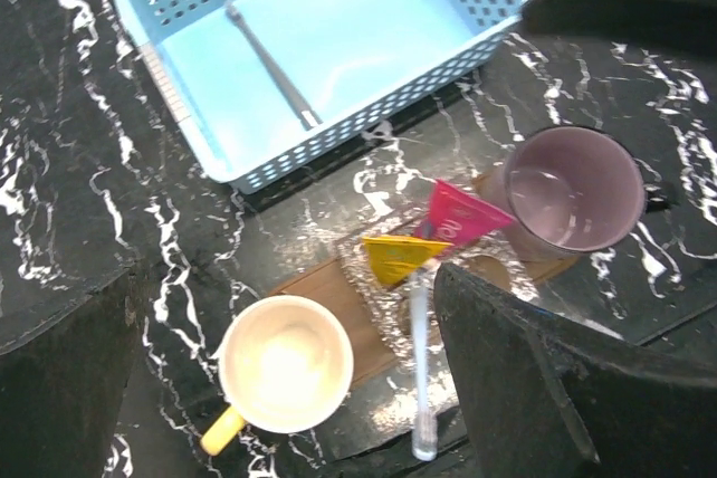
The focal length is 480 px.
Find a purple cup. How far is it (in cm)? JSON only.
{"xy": [567, 184], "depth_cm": 38.6}
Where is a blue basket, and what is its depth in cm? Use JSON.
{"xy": [376, 19], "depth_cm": 47.5}
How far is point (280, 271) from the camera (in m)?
0.434
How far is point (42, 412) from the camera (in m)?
0.088
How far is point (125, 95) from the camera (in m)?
0.485
